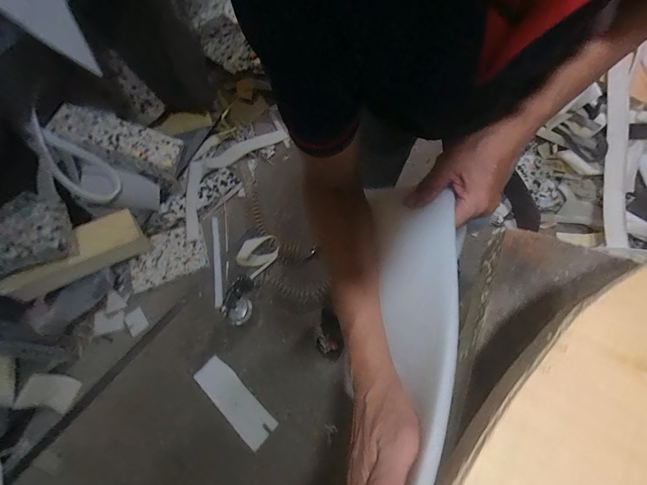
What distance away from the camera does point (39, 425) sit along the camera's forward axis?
1.05m

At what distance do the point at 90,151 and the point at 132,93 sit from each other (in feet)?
1.20

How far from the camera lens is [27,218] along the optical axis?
101.4 cm

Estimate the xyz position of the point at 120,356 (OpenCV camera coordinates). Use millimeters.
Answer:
(-749, 419, 1132)

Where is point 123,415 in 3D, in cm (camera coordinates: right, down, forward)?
(-67.1, 58.2, 103.1)

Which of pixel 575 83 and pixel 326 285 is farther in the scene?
pixel 326 285

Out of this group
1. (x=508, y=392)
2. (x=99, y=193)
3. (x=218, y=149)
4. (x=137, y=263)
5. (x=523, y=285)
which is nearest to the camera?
(x=508, y=392)

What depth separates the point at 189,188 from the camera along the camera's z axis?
1444mm

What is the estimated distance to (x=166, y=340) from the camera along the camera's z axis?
1.18 metres

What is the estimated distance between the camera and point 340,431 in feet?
3.16

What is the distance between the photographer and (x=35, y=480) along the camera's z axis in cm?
95.7

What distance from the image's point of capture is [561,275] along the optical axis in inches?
15.79

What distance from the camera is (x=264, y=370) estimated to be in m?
1.06

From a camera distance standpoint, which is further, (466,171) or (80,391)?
(80,391)

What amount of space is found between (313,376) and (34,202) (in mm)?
1127

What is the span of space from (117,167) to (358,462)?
1.34 m

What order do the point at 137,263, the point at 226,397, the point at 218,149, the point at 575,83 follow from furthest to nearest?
the point at 218,149
the point at 137,263
the point at 226,397
the point at 575,83

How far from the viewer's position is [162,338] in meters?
1.18

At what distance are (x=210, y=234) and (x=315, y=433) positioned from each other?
86.9 cm

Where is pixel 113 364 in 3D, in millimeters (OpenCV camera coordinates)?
(-764, 443, 1114)

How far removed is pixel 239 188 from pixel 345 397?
0.99m

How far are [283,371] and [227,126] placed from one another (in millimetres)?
1235

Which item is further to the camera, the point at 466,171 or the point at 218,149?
the point at 218,149
